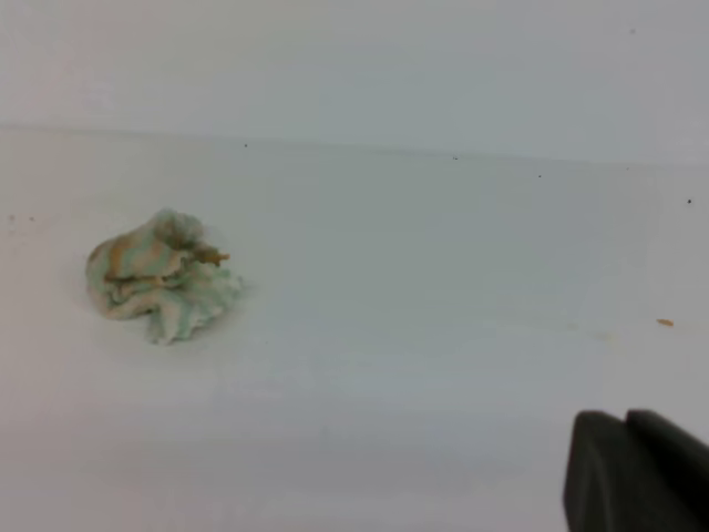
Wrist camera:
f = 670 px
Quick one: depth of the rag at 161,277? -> 37.7 cm
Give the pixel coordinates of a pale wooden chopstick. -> Not in frame
